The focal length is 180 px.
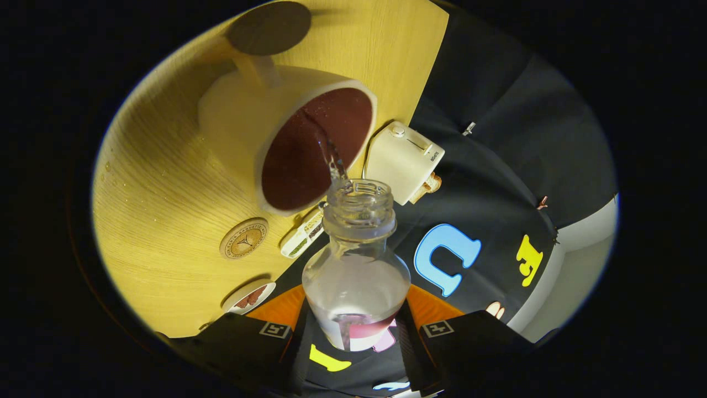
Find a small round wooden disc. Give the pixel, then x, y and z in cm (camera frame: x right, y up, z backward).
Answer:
[243,238], at (-16.9, -5.5, -22.8)

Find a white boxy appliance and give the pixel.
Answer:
(403, 160)

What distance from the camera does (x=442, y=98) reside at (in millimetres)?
775

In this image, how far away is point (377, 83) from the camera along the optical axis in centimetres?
23.6

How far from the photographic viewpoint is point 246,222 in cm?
21.6

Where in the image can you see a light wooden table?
[165, 182]

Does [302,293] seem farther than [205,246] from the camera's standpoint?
No

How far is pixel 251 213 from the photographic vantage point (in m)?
0.221

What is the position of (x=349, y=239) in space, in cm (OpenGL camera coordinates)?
(-0.4, -1.7, -7.9)

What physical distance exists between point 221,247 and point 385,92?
41.2cm

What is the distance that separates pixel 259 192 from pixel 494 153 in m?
1.234

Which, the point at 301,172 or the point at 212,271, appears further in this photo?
the point at 212,271

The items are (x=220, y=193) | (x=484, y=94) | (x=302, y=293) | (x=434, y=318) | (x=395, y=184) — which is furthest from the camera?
(x=484, y=94)

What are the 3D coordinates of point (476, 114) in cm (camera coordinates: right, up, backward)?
(67.6, 59.4, -72.7)

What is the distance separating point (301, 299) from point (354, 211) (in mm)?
83

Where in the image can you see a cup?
(287, 138)

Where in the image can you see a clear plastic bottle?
(356, 265)

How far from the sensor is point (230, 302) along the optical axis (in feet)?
0.856

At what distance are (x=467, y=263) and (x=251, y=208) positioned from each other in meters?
0.866

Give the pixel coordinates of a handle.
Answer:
(257, 69)

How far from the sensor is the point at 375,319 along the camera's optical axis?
0.083 metres

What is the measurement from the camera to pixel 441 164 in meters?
0.828

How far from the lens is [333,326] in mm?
90
